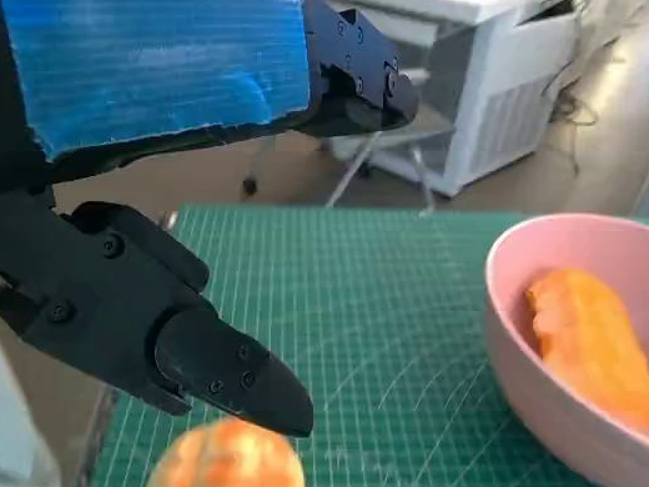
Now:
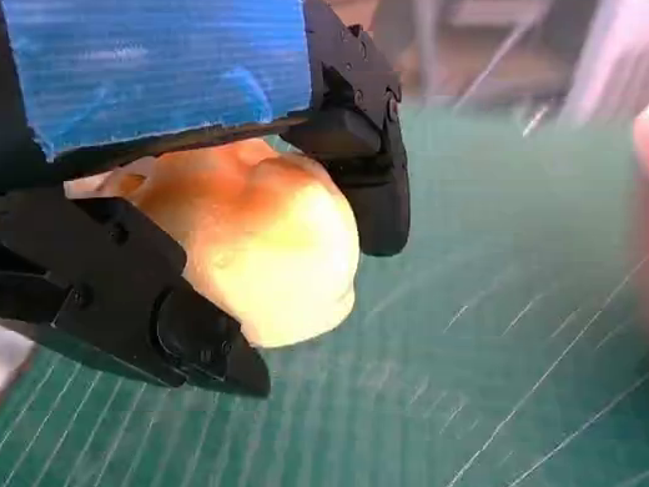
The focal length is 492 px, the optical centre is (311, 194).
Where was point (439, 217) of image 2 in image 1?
[360, 320]
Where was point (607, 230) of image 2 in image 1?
[474, 318]
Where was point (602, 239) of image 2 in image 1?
[471, 326]
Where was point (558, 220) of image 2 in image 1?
[442, 313]
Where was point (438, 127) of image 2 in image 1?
[352, 233]
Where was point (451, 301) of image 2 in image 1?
[373, 392]
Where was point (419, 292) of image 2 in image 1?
[352, 388]
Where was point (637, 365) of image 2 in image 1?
[492, 425]
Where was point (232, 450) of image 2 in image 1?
out of view
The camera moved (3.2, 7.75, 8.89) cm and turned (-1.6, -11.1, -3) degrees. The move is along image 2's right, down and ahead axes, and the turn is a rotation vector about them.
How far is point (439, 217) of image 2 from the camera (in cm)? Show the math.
In image 1: (360, 320)
Lens distortion: small
With the camera's turn undone = (360, 320) rotated by (1.6, 11.1, 3) degrees = (452, 315)
Shift in y = 315 - 217 = 98 px
Pixels from centre = 315 - 194 = 121 px
Depth = (focal length × move down - pixels from centre × move ahead) / shift = (492 × 7.75 - 121 × 8.89) / 98 = (3813 - 1075.69) / 98 = 2737.31 / 98 = 27.9 cm
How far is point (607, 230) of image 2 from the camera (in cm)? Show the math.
In image 1: (474, 318)
Lens distortion: small
With the camera's turn undone = (474, 318) rotated by (1.6, 11.1, 3) degrees = (580, 325)
Shift in y = 325 - 230 = 95 px
Pixels from centre = 325 - 194 = 131 px
Depth = (focal length × move down - pixels from centre × move ahead) / shift = (492 × 7.75 - 131 × 8.89) / 95 = (3813 - 1164.59) / 95 = 2648.41 / 95 = 27.9 cm
